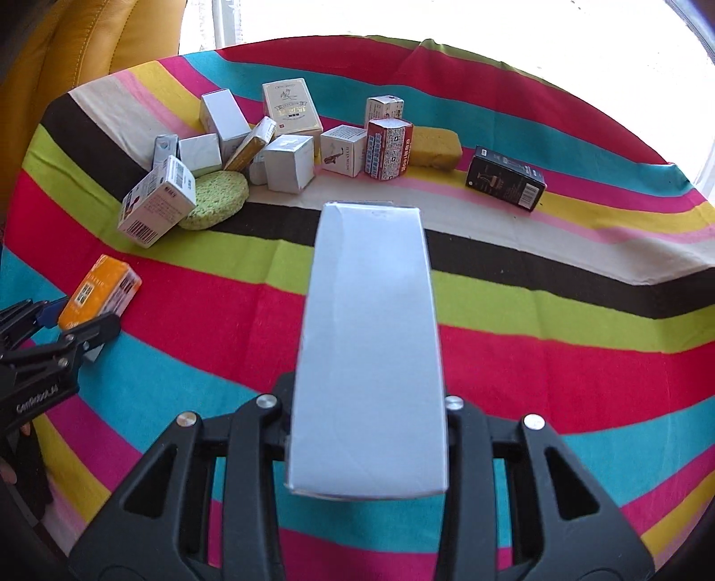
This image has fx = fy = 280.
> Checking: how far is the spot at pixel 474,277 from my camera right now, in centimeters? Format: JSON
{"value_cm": 19.1}
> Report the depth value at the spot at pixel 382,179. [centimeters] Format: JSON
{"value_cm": 26.3}
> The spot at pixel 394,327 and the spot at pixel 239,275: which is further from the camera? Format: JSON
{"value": "spot at pixel 239,275"}
